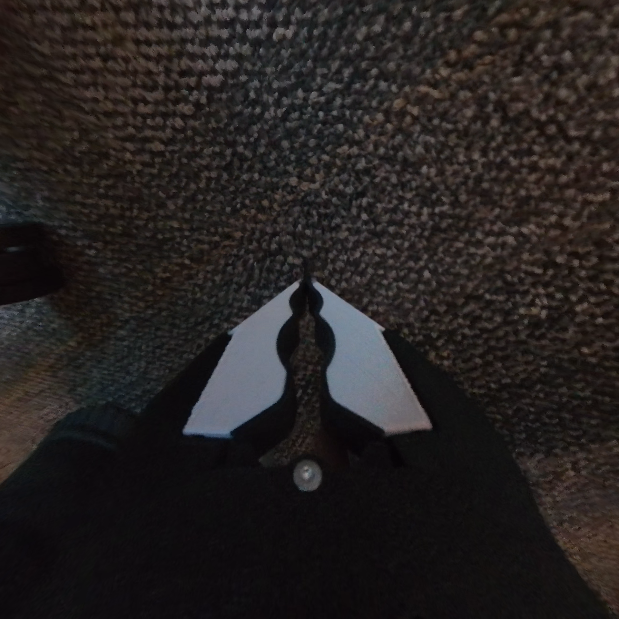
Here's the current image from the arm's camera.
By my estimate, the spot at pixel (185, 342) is 208mm from the camera.
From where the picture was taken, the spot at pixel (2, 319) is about 239mm away.
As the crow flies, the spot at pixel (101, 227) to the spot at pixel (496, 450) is 240mm.
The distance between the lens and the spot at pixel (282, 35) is 120mm.
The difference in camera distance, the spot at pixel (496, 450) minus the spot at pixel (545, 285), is -80mm.
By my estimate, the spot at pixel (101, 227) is 180mm from the camera.
